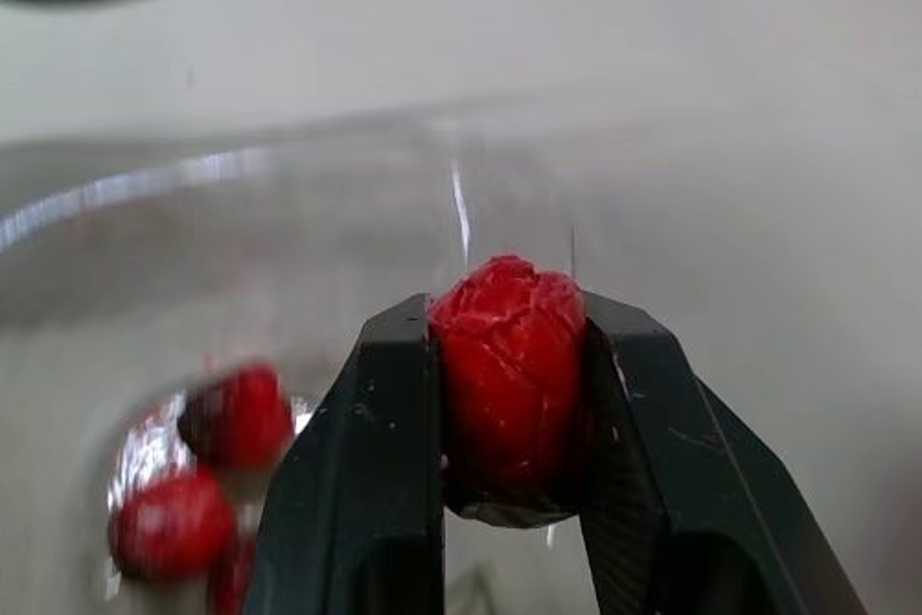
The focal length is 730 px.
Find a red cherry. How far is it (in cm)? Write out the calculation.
Position in the image: (172, 531)
Edge pixels: (112, 556), (229, 506)
Size in the image = √((229 - 112)² + (556 - 506)²) = 127 px
Actual size ≈ 3.1 cm
Distance from the camera = focal length · actual size / size in the image = 730 · 3.1 / 127 = 17.8 cm
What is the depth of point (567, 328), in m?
0.079
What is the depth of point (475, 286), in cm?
8.4
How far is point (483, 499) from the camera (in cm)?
7.8
